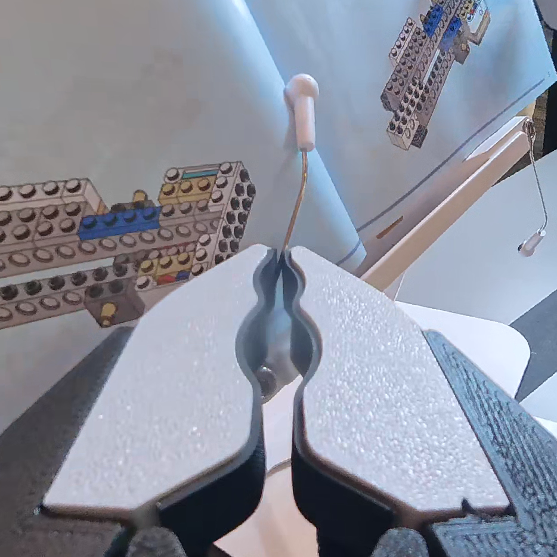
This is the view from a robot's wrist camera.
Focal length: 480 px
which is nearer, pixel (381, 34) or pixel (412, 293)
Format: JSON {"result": "pixel (381, 34)"}
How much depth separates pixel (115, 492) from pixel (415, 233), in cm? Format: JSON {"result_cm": 11.9}
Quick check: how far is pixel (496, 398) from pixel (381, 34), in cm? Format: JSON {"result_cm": 15.9}
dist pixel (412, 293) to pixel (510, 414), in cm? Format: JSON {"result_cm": 33.8}
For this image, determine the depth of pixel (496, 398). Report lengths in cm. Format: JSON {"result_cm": 8.0}
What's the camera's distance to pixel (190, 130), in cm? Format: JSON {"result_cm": 12.7}
